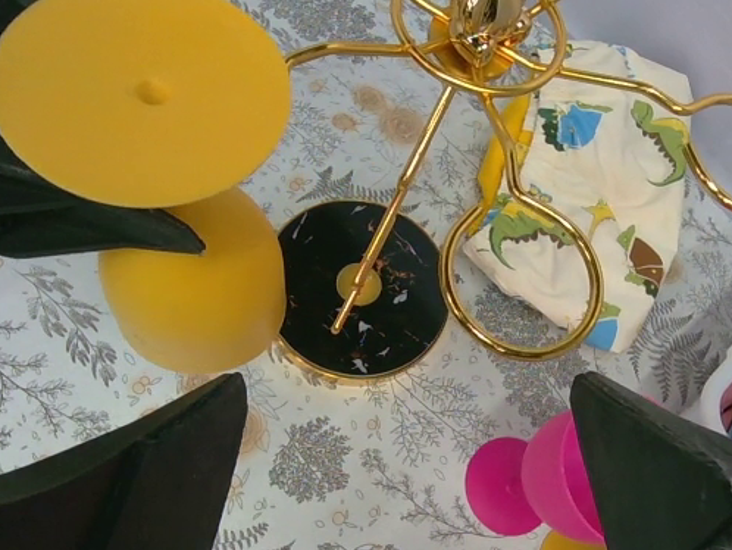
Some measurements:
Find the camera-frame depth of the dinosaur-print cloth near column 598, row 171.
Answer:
20.1 inches
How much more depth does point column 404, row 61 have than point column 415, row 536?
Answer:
6.9 inches
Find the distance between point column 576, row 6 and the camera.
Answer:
25.3 inches
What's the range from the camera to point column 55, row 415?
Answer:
15.9 inches
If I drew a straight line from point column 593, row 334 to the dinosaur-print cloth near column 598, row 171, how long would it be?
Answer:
6.1 inches
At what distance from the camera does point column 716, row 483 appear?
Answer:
2.9 inches
